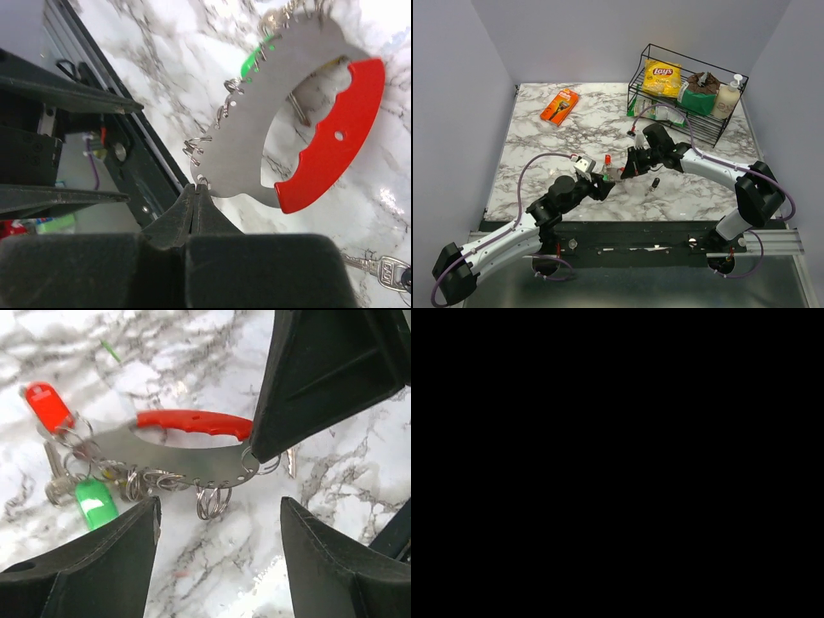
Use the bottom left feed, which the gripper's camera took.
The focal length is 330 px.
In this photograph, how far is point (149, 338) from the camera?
13.23 inches

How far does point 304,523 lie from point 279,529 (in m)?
0.192

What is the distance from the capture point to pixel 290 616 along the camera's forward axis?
26.4 cm

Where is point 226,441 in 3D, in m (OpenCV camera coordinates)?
(0.020, -0.021, 0.313)

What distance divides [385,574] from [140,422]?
0.803 feet

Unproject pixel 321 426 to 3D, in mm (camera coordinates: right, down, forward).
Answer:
(61, -20, 169)

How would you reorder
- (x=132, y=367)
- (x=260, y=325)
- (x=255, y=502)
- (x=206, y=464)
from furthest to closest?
(x=260, y=325), (x=132, y=367), (x=255, y=502), (x=206, y=464)

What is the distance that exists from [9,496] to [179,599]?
5.56 inches

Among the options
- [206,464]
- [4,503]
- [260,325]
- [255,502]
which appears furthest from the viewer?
[260,325]

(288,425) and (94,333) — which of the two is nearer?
(288,425)

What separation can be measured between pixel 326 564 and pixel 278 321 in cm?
12.7

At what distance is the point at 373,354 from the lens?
146 mm

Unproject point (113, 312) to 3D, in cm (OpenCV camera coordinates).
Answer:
(-9.0, -15.0, 33.6)

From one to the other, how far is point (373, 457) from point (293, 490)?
0.117 meters

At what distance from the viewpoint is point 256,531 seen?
0.285 meters

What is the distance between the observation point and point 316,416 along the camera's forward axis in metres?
0.167

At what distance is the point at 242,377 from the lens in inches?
13.77

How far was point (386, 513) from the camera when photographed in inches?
13.09

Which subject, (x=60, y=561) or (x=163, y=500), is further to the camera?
(x=163, y=500)

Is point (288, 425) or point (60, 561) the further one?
point (288, 425)

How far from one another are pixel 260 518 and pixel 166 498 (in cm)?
8.4

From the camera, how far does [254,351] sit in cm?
37.0

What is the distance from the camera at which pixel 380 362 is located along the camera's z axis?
0.147m
